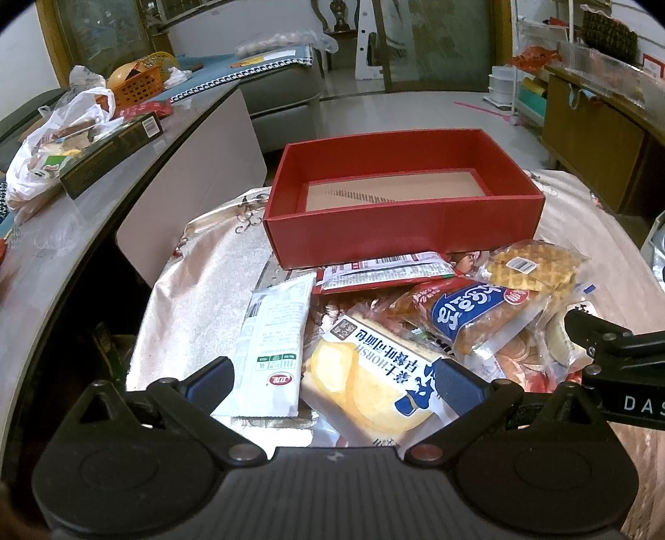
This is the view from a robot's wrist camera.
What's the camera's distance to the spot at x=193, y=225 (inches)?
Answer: It's roughly 15.4 inches from the lens.
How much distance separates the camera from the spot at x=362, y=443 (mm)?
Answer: Roughly 171 millimeters from the viewpoint.
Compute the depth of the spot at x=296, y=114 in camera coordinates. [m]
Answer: Maybe 0.803 meters.
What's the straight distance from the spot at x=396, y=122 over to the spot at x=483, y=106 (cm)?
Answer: Around 56.2 centimeters, point to point.
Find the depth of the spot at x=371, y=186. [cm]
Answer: Maybe 41.1 centimeters.
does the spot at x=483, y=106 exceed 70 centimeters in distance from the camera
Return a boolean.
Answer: true
